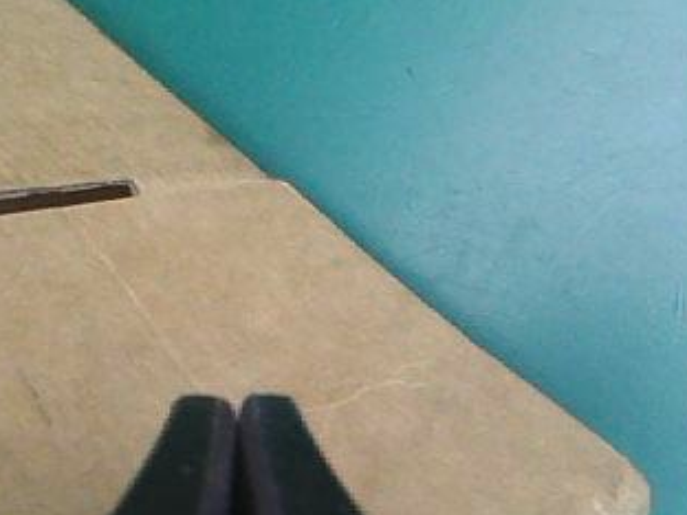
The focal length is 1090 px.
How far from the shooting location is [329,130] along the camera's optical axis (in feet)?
0.909

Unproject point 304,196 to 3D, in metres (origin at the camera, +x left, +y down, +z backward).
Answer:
(0.010, -0.015, -0.278)

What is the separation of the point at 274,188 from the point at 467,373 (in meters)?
0.066

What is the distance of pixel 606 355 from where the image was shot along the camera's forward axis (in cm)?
26.0

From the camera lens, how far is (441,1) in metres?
0.273

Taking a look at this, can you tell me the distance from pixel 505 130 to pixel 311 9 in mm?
59

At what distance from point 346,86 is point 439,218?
0.135ft

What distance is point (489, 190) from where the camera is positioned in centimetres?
26.8

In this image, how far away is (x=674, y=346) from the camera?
25.7cm

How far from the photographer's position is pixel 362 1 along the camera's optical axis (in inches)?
10.90

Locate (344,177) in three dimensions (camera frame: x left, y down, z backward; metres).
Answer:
(0.000, -0.020, -0.275)

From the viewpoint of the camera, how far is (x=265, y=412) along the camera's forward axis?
0.375ft

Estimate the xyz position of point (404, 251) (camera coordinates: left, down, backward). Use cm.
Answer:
(-1.5, -0.1, -27.1)

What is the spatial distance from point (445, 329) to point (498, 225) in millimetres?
28

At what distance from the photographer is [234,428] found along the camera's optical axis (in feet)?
0.362

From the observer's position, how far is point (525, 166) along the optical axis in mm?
266

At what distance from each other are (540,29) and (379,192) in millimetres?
55
